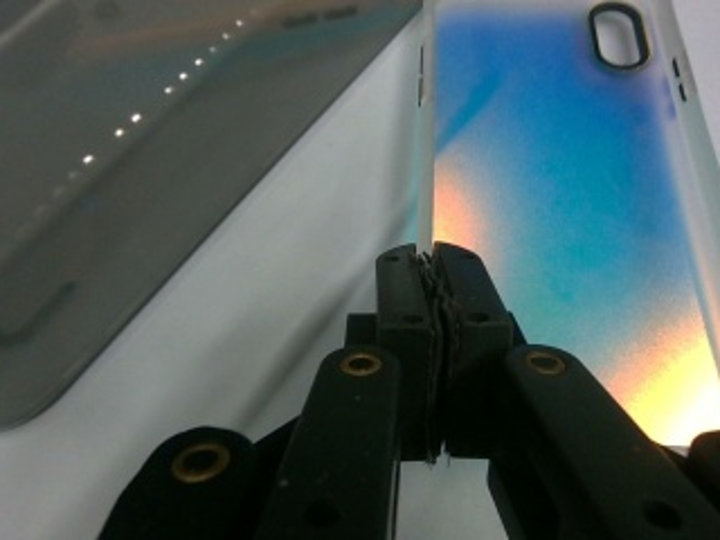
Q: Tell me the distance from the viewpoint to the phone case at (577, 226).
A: 0.12 meters
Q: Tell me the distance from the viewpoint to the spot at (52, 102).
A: 0.16 meters
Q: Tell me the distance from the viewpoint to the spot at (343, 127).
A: 0.15 meters
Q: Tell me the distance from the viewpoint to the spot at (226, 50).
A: 0.16 meters
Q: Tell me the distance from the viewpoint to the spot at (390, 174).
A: 0.14 meters
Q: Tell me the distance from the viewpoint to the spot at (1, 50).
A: 0.16 meters
